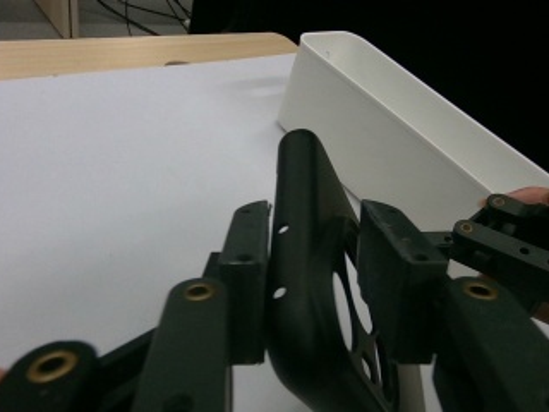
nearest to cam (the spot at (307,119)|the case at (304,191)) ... the case at (304,191)
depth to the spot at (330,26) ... 1.180 metres
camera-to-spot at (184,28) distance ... 1.866 metres
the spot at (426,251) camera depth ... 0.079 metres
